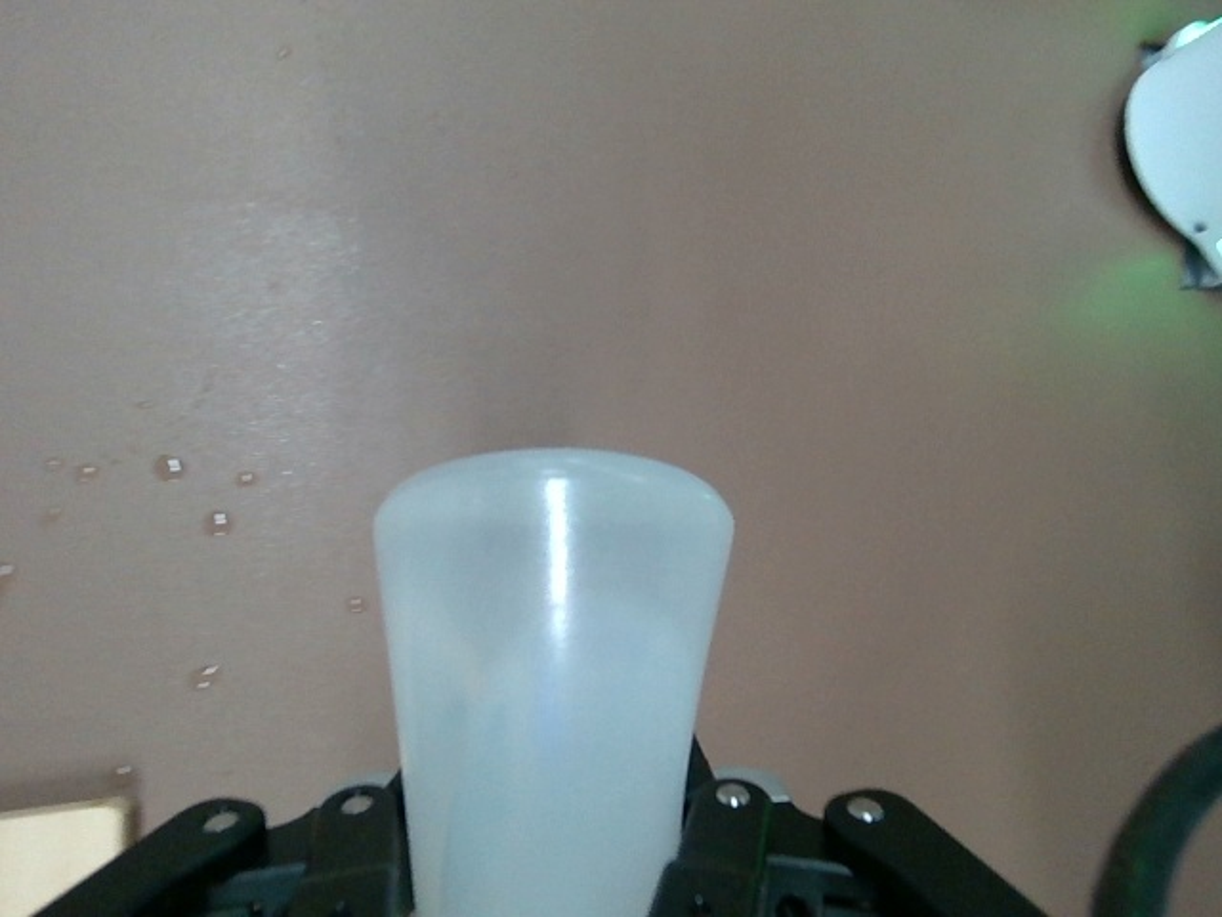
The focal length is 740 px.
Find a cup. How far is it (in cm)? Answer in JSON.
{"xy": [548, 577], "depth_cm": 10.9}
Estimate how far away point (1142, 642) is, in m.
0.440
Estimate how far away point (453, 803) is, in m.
0.101
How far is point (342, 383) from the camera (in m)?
0.339
